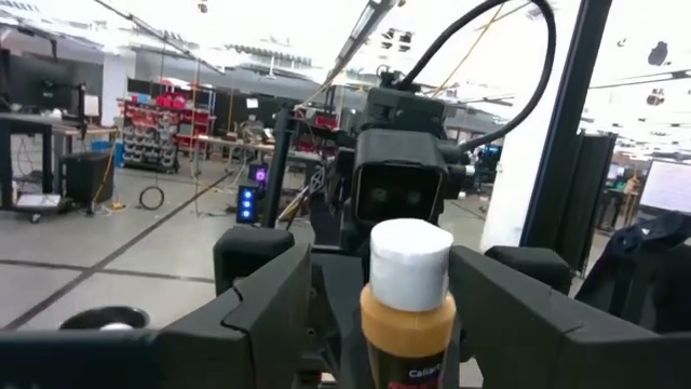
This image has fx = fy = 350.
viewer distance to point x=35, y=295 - 2.2 m
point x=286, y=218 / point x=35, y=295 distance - 2.1 m
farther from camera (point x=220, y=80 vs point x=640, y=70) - Point x=220, y=80
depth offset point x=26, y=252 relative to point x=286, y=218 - 1.4 m
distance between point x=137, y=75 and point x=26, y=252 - 3.0 m
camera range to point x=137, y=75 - 4.8 m
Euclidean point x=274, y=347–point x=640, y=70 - 5.2 m
